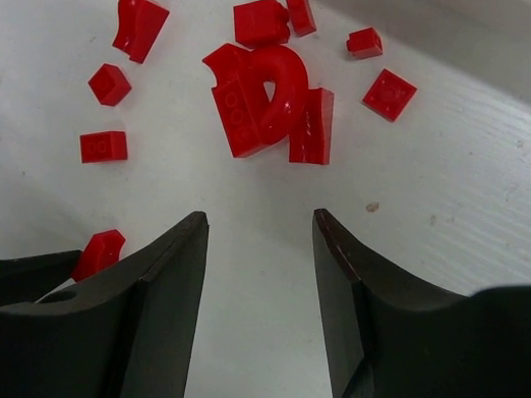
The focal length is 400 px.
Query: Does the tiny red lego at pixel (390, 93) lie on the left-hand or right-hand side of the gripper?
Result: right
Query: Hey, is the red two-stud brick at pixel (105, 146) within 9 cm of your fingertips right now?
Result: no
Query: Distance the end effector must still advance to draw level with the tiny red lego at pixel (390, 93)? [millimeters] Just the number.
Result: 47
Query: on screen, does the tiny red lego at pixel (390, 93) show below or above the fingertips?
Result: above
